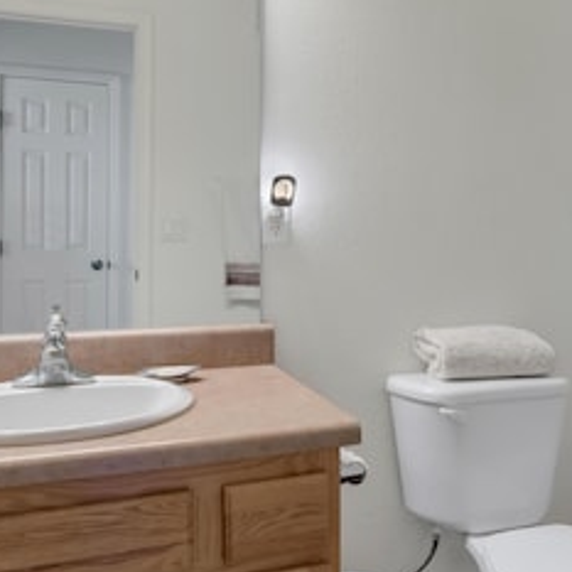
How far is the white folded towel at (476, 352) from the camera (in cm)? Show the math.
Edges: (414, 352), (556, 352)
Actual span: about 37.3 cm
Span in the image = 556 - 414 = 142 px
Focal length: about 690 px
Depth = focal length * actual span / span in the image = 690 * 37.3 / 142 = 181.2 cm
